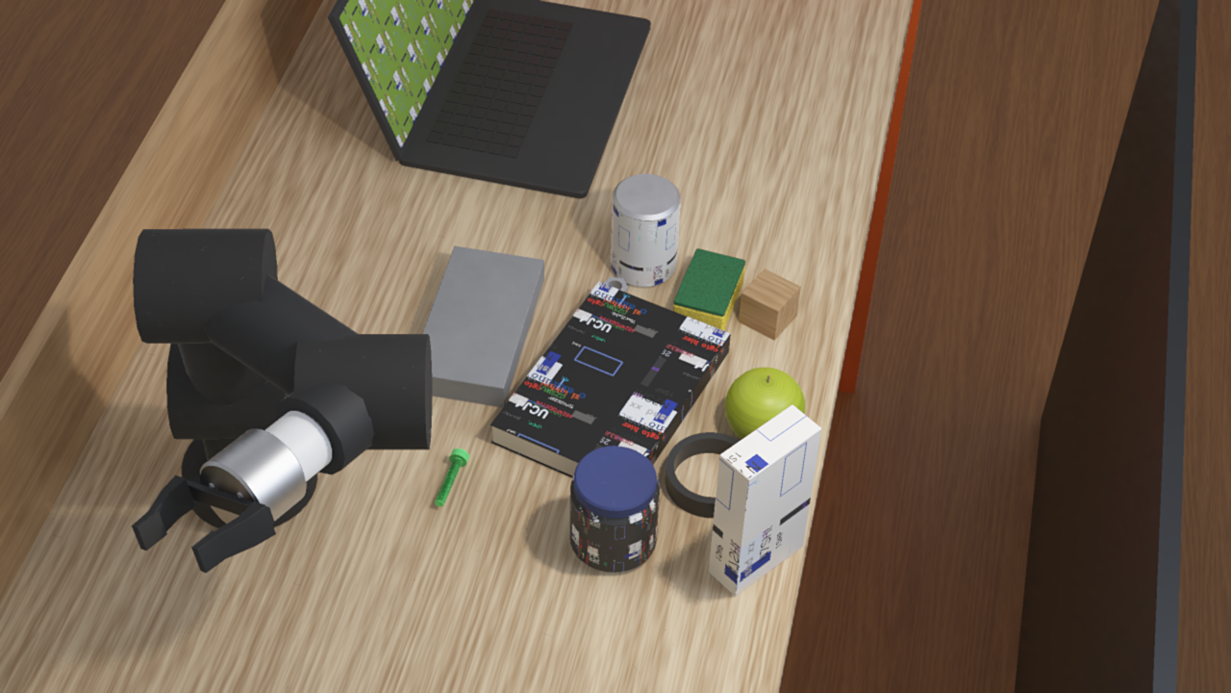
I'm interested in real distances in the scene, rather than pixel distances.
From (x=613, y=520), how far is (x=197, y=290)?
0.448 metres

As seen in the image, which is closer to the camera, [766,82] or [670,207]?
[670,207]

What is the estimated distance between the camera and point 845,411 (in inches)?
127.32

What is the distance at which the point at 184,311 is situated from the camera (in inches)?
65.45

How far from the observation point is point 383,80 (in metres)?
2.238

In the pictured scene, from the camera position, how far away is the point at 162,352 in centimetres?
207.4

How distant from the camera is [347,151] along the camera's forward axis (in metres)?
2.298

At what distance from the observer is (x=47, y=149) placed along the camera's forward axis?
3.629m

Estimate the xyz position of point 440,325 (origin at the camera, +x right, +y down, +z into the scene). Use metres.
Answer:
(-0.186, -0.022, 2.066)

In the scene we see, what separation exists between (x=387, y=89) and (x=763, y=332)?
1.735 feet

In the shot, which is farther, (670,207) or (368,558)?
(670,207)

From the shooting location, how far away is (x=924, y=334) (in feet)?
11.015

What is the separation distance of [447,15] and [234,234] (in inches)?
30.94

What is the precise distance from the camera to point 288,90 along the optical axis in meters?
2.370

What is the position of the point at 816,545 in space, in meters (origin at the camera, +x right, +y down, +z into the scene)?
(0.317, 0.312, 3.045)

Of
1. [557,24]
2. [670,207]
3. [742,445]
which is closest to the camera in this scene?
[742,445]

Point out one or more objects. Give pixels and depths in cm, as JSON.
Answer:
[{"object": "sponge", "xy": [710, 288], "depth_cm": 210.7}, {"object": "block", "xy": [769, 304], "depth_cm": 207.8}]

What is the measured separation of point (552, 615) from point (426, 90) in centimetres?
76.1
